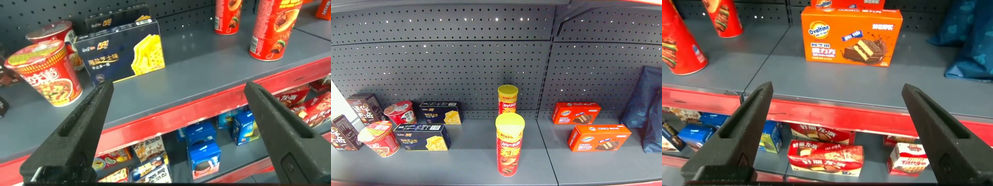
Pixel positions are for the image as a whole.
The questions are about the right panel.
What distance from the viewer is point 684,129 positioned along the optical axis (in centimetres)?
56.9

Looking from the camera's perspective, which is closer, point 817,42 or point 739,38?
point 817,42

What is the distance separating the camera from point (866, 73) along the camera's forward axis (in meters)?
0.354

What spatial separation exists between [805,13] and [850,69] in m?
0.141

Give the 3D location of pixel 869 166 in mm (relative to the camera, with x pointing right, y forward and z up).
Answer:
(151, 587, -259)

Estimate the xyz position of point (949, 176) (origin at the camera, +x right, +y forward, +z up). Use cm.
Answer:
(5.6, 7.6, -3.8)

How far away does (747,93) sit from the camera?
1.012 ft

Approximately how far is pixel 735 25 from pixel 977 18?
544mm

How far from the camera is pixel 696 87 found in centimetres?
31.3

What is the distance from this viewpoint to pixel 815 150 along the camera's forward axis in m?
0.517

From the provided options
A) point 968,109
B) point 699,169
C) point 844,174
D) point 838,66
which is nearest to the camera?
point 699,169

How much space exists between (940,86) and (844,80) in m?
0.183

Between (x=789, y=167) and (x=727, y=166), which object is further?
(x=789, y=167)

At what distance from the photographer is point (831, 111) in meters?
0.289

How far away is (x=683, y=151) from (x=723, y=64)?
0.526 metres

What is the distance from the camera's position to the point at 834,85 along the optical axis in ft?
1.059

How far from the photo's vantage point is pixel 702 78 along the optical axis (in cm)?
33.2

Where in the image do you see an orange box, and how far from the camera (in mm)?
(851, 35), 335 mm
